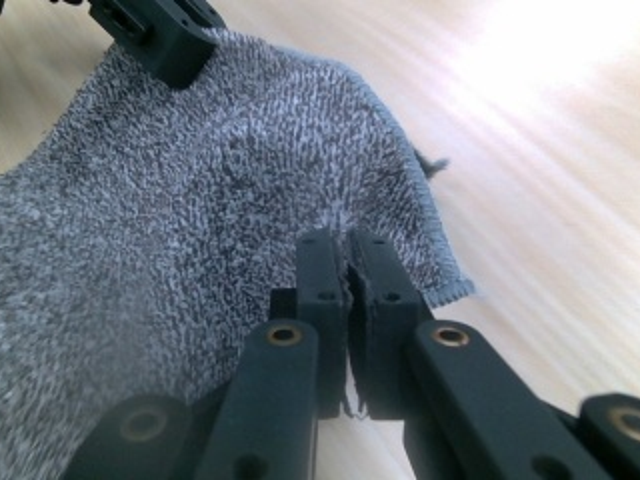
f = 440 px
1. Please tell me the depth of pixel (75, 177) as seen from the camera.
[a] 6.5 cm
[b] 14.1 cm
[b]
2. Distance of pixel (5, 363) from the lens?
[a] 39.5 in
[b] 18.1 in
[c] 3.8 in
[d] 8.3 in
[c]
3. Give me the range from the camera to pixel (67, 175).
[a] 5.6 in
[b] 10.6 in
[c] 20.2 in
[a]
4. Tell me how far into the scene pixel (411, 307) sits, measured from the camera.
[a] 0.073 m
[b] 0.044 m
[a]
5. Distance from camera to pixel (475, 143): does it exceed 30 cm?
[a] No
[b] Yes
[a]
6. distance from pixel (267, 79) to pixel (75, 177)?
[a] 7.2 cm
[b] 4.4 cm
[a]
